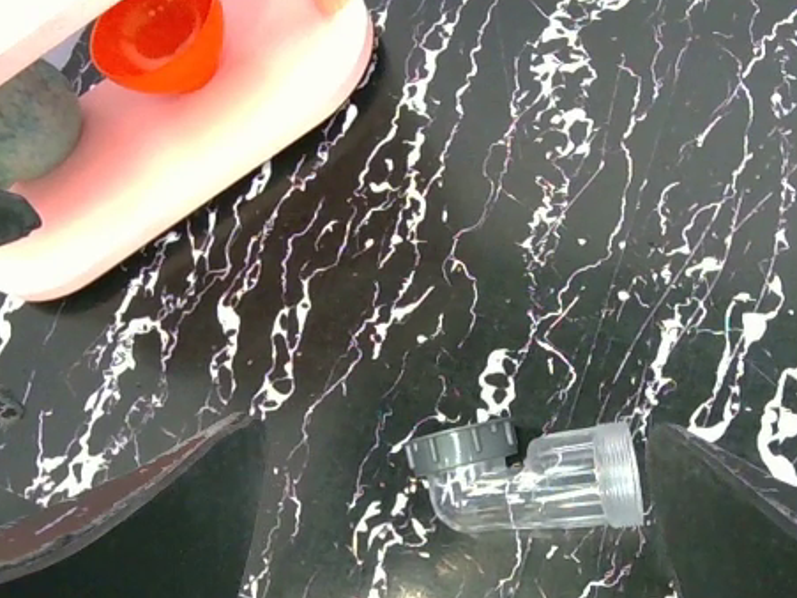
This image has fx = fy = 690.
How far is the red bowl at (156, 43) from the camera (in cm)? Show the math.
Real span ≈ 10.5 cm
Opposite edges: (109, 79), (220, 3)
Span in the image = √((220 − 109)² + (79 − 3)²) = 135 px
Distance from the camera = focal length × real span / span in the image = 690 × 10.5 / 135 = 53.7 cm
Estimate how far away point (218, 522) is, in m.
0.124
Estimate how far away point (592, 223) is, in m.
0.467
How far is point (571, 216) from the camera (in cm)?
47.3
